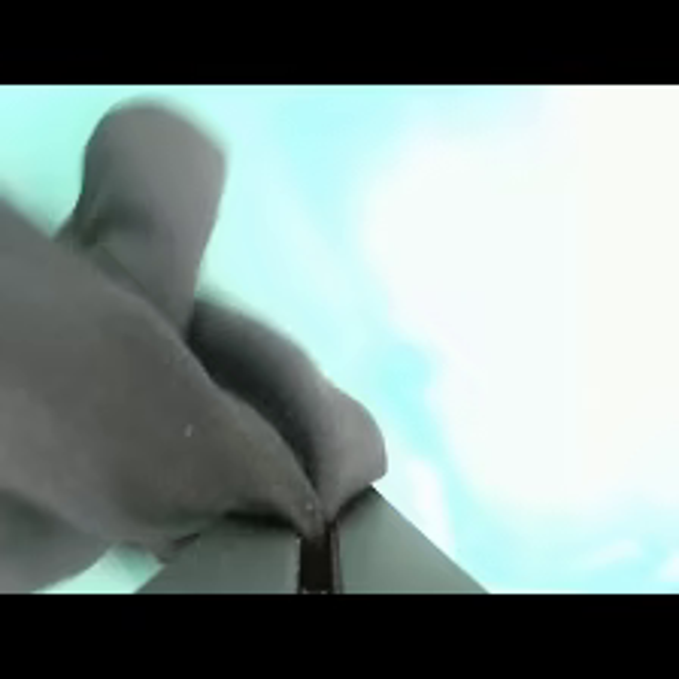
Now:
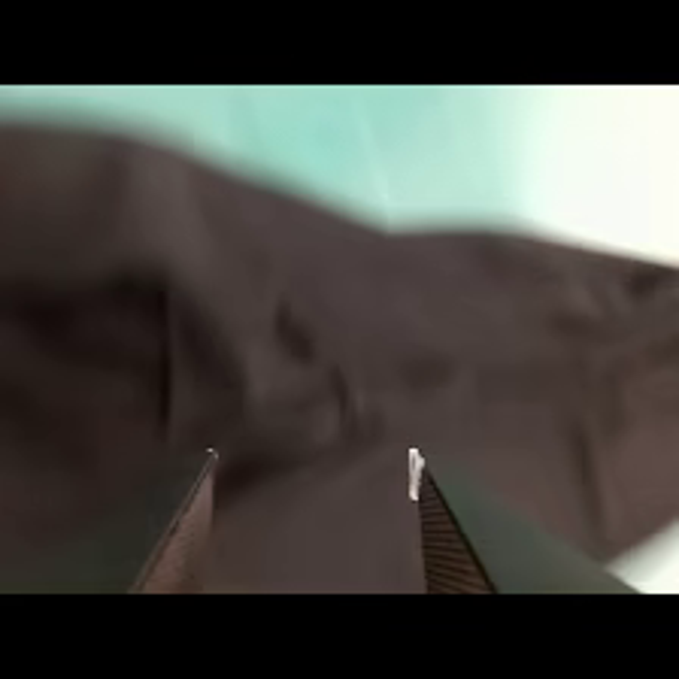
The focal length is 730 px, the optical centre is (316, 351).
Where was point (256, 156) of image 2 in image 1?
out of view
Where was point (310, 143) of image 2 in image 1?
out of view
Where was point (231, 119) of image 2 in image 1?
out of view
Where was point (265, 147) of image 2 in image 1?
out of view
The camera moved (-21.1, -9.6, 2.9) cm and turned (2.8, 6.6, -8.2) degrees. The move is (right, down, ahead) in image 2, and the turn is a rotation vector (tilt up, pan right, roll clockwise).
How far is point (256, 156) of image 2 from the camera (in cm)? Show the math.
Same point in image 1: out of view, so can't triangulate
Estimated depth ≈ 37.8 cm
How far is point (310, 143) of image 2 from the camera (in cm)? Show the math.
Same point in image 1: out of view, so can't triangulate
Estimated depth ≈ 39.6 cm
